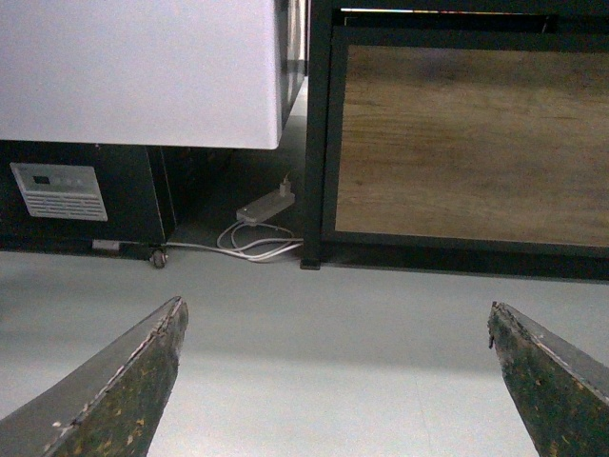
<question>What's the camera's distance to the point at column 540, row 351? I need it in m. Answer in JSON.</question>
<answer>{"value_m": 0.080}</answer>
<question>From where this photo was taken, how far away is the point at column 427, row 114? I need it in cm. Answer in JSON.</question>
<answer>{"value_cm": 81.0}</answer>
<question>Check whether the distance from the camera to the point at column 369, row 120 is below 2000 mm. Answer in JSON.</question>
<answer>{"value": true}</answer>
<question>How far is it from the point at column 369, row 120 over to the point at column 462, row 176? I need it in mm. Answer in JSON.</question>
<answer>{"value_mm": 256}</answer>
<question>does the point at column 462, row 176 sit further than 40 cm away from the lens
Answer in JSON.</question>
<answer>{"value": true}</answer>
